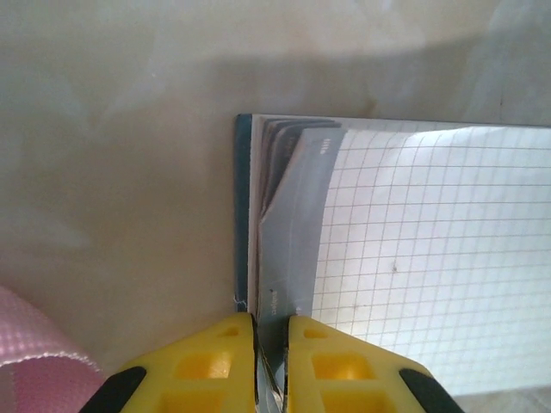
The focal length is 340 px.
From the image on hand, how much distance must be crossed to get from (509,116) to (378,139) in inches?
3.31

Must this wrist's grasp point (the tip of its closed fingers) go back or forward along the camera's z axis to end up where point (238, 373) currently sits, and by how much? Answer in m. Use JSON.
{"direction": "back", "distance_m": 0.031}

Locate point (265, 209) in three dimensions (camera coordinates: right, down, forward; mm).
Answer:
(-1, 0, 82)

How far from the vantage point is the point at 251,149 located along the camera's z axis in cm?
8.2

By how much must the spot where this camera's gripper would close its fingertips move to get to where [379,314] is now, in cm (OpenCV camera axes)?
(3.3, -0.2, 1.0)

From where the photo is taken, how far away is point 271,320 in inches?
3.50

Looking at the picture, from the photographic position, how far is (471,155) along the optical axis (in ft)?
0.304

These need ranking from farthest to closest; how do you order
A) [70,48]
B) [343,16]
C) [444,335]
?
[444,335] > [343,16] > [70,48]

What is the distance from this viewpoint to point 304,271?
90 millimetres

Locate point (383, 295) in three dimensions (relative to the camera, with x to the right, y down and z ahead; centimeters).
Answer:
(3.4, 2.6, 10.2)

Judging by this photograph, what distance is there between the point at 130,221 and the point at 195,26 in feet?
0.146

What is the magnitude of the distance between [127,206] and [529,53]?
0.154m

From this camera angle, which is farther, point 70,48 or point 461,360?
point 461,360

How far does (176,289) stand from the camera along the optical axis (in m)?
0.085

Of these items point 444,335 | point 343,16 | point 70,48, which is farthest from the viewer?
point 444,335

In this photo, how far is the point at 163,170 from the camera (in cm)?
7.6

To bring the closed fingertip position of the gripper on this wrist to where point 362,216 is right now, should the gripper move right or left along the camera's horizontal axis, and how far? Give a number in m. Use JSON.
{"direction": "right", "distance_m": 0.024}

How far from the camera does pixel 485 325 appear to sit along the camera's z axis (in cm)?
11.4

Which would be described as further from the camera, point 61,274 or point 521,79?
point 521,79

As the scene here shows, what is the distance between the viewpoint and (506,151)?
0.095 m

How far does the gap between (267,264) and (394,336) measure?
0.055 meters

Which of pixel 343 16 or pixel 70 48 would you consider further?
pixel 343 16

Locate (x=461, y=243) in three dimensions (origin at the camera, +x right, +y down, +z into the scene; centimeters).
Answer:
(5.8, 1.0, 10.1)

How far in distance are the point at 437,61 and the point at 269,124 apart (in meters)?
0.065

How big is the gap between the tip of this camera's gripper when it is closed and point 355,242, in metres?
0.034

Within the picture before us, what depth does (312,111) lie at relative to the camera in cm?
9.0
